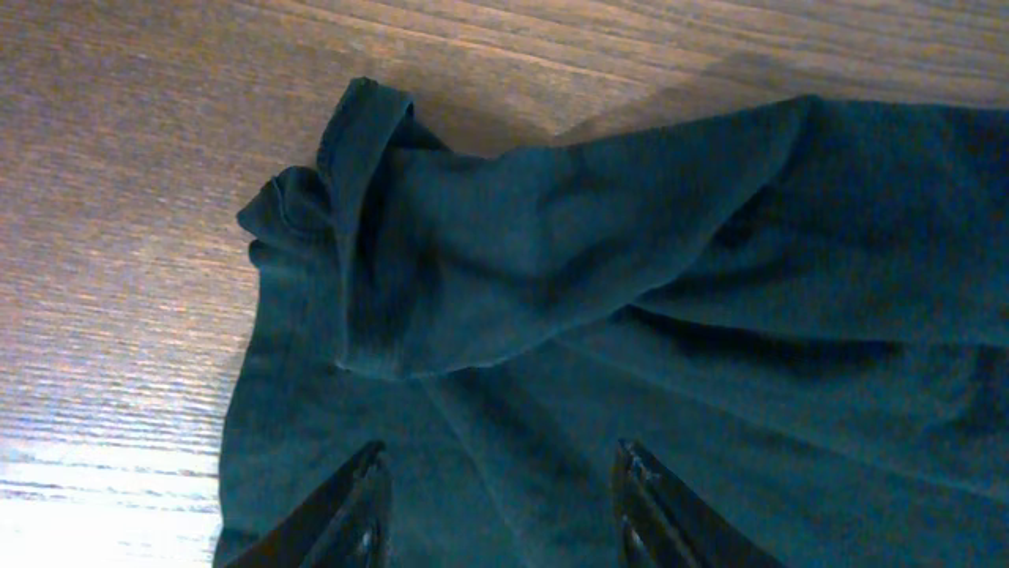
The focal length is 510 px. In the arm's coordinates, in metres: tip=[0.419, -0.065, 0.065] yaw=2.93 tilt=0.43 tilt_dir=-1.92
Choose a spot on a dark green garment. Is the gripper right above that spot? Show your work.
Dark green garment: at (710, 286)
Going straight down, the gripper lands at: (488, 384)
Gap right in the image: about 0.069 m
Gap up in the image: about 0.032 m
Image right, in the arm's axes = (cos(yaw), sin(yaw)) = (cos(2.93), sin(2.93)) = (-0.978, 0.210)
Image up, in the arm's axes = (-sin(yaw), cos(yaw)) = (-0.210, -0.978)
Move = gap right * image right + gap up * image up = 0.069 * (-0.978, 0.210) + 0.032 * (-0.210, -0.978) = (-0.074, -0.017) m
Target = tip + move = (0.419, -0.065) + (-0.074, -0.017) = (0.345, -0.082) m
Distance to move = sqrt((-0.074)^2 + (-0.017)^2) = 0.076 m
Lined up (within 0.02 m)? 0.076 >= 0.02, so no
